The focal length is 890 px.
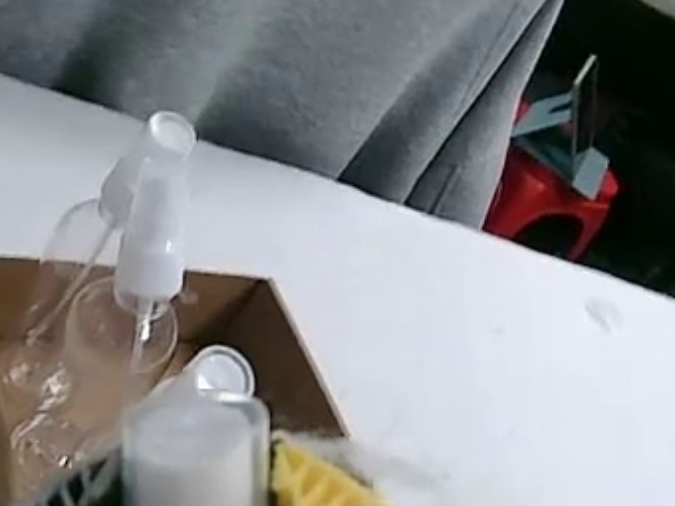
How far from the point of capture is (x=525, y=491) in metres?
0.500

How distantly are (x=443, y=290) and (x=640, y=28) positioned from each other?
131.6 centimetres

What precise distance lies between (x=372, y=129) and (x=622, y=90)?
133.9 centimetres

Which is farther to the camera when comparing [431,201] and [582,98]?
[582,98]

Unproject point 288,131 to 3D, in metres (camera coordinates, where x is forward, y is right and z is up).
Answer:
(0.584, -0.032, 0.079)

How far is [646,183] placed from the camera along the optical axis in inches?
63.62

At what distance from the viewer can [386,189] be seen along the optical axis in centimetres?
65.9

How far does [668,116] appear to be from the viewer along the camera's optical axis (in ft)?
6.096

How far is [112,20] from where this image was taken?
0.500m

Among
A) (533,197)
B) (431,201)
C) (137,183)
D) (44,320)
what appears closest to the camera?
(137,183)

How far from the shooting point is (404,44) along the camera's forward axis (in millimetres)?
567

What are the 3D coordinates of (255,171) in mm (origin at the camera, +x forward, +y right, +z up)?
(576, -53, 53)

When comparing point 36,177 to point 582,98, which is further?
point 582,98

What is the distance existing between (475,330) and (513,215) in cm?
99.1

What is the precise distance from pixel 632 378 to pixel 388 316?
204 millimetres

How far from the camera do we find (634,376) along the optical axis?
0.649 m

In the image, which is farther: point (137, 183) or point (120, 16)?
point (120, 16)

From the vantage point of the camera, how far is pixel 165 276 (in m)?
0.288

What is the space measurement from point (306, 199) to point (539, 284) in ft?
0.630

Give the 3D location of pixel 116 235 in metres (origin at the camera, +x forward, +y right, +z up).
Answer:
(0.315, -0.079, 0.007)

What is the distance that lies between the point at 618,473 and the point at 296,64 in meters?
0.313

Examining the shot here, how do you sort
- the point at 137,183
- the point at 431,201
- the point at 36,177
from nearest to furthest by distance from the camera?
the point at 137,183
the point at 36,177
the point at 431,201

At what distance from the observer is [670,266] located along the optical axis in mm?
1629
